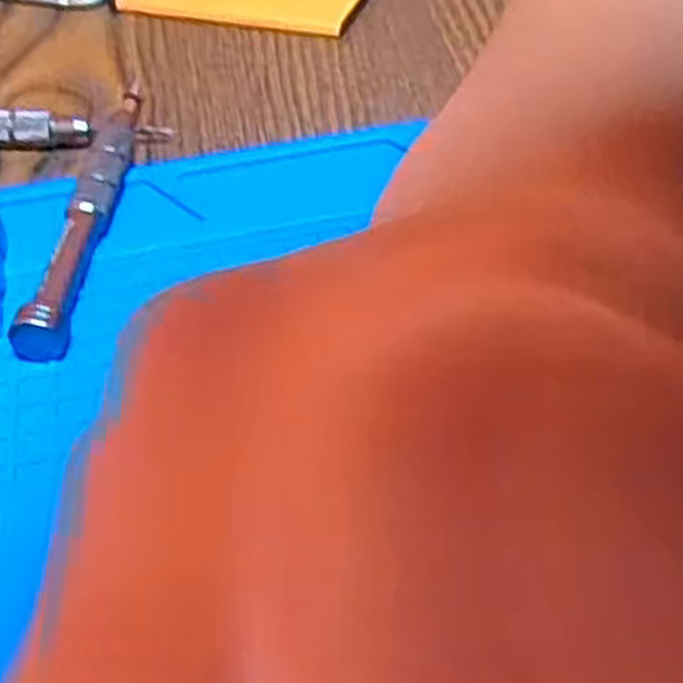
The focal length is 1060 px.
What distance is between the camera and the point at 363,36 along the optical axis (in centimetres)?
33.1

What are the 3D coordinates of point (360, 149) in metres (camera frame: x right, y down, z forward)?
(0.005, -0.051, 0.281)

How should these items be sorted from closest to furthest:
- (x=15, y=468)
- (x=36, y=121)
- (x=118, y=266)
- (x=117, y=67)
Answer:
1. (x=15, y=468)
2. (x=118, y=266)
3. (x=36, y=121)
4. (x=117, y=67)

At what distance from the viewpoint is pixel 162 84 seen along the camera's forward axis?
0.319 meters

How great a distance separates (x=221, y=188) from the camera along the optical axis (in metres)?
0.274

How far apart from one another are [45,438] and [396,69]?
0.158m

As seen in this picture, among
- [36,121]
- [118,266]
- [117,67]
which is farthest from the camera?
[117,67]

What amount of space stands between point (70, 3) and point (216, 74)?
7.1 cm

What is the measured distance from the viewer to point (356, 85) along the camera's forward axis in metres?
0.312

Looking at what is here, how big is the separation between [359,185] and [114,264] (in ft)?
0.208

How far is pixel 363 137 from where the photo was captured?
0.283 metres

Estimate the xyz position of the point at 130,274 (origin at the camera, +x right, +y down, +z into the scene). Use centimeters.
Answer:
(-4.9, -1.6, 25.4)

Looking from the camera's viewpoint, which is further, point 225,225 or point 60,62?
point 60,62

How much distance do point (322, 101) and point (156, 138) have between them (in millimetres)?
49

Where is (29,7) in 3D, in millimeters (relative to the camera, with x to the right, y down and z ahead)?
(-103, -111, 357)

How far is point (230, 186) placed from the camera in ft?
0.898

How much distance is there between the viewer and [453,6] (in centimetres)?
33.9

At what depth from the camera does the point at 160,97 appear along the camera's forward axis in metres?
0.315

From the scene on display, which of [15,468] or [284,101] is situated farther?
[284,101]

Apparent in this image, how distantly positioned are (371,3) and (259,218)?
0.120 meters

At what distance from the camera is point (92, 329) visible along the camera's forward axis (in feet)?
0.797

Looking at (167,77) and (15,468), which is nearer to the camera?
(15,468)

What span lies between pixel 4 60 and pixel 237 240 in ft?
0.423
